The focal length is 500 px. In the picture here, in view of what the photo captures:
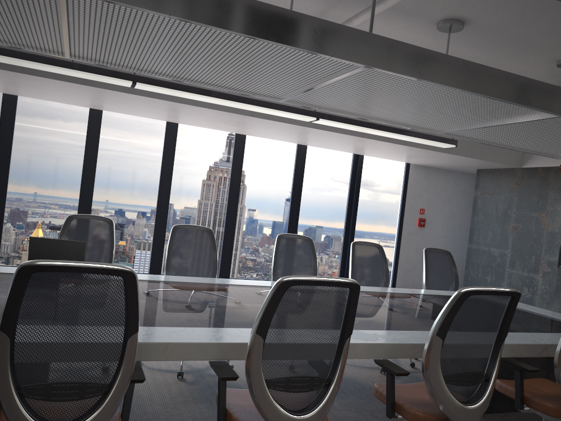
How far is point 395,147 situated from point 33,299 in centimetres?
656

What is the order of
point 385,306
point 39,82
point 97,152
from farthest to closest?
point 97,152
point 39,82
point 385,306

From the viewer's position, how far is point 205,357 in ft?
7.72

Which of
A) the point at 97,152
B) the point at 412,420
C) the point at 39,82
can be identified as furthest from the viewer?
the point at 97,152

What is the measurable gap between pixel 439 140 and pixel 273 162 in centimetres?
321

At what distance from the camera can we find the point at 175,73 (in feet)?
12.0

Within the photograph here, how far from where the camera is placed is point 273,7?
2.63 meters

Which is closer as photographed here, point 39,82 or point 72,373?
point 72,373

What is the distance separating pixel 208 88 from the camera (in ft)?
20.3

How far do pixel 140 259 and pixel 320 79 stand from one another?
5.42 metres

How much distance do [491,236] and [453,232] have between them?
57.5 inches

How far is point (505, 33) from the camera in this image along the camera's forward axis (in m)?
4.81

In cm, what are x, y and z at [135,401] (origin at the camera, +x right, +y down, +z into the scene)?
(-98, 130, 338)

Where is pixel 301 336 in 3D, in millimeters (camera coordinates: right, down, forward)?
(95, 565, 2226)

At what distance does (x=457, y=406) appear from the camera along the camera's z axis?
247cm

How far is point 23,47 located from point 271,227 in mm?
5710

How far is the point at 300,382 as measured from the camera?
2178 mm

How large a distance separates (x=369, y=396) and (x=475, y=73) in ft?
8.40

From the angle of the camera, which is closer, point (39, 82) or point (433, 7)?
point (433, 7)

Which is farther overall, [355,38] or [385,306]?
[385,306]

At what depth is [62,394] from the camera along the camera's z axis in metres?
1.82

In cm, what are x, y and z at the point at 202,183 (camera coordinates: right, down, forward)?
(-128, -44, 819)

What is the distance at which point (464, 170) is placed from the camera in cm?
958
